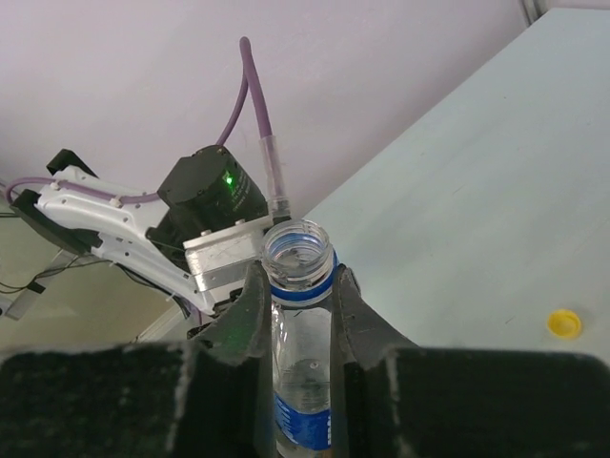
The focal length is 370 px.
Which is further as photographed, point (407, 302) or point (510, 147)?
point (510, 147)

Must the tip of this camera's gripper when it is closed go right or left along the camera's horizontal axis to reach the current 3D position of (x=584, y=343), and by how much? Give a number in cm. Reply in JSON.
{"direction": "right", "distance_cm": 27.9}

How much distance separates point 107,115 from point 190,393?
79.5 cm

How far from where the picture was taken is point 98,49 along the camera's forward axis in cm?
64.5

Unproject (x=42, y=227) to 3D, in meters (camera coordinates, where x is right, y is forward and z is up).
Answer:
(-0.330, 0.456, 0.005)

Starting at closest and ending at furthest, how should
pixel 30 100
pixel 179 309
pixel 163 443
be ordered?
pixel 163 443 → pixel 30 100 → pixel 179 309

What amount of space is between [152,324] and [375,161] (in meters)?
0.716

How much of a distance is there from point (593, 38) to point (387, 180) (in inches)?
15.75

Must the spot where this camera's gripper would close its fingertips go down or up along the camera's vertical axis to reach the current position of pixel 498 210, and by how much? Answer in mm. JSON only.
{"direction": "up", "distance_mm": 47}

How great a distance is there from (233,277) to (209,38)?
2.057 feet

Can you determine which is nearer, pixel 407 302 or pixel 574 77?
pixel 407 302

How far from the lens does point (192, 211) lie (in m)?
0.261

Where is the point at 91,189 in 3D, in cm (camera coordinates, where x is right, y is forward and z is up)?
(-24.8, 42.3, 4.8)

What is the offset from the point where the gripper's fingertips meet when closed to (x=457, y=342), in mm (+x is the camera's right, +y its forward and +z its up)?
(183, 307, -119)

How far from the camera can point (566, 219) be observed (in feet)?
1.497

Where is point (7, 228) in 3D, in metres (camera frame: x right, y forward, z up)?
(-0.614, 0.749, 0.006)

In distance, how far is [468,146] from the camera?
0.645 m

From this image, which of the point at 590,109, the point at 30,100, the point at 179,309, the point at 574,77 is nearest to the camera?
the point at 590,109

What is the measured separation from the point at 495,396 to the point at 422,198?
2.097ft

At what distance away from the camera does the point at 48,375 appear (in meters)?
0.033

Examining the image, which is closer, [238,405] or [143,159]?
[238,405]

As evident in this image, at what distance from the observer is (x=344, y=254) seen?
27.10 inches

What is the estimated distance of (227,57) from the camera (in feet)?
2.289

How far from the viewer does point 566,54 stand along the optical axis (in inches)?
24.43

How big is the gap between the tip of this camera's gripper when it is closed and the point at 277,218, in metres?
0.061

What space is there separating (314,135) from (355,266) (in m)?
0.326

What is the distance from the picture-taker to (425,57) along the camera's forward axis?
77.7 cm
